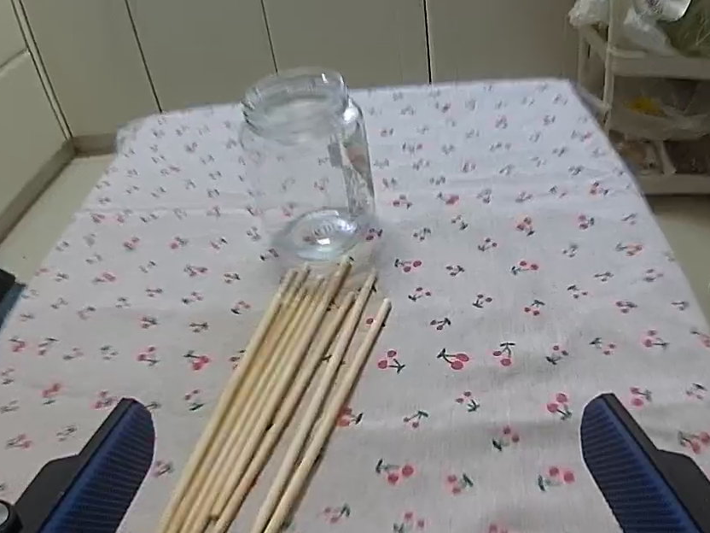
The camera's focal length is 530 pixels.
Between the cherry-print cloth seen at column 450, row 516 and the jar seen at column 308, row 165, what's the distance (centimetres)? Format: JSON
Answer: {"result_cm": 21.5}
will need to grip the jar, how wide is it
[centimetres] Format: JSON
Answer: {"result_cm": 8.0}
In this image, which is closer: the cherry-print cloth or the jar? Format: JSON
Answer: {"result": "cherry-print cloth"}
